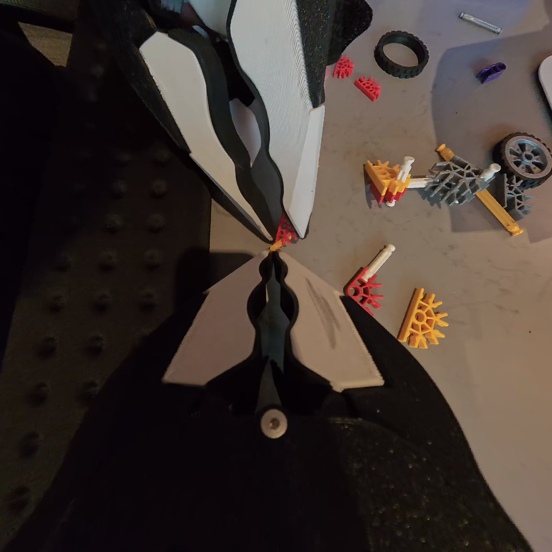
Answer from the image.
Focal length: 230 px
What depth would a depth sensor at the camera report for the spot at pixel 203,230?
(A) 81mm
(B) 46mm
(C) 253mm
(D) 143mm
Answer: D
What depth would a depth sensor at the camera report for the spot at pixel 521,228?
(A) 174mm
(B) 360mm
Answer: A
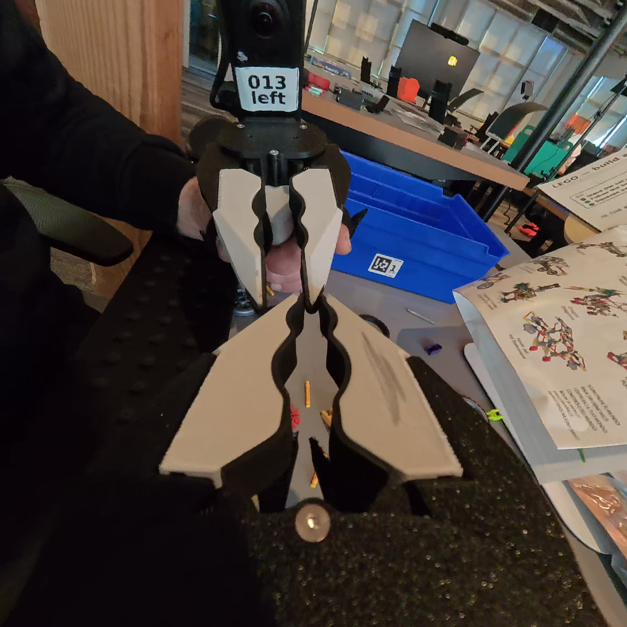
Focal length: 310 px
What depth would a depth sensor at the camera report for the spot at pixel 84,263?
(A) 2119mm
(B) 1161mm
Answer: B
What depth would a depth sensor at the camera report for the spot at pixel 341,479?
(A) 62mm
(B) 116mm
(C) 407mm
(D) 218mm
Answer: D
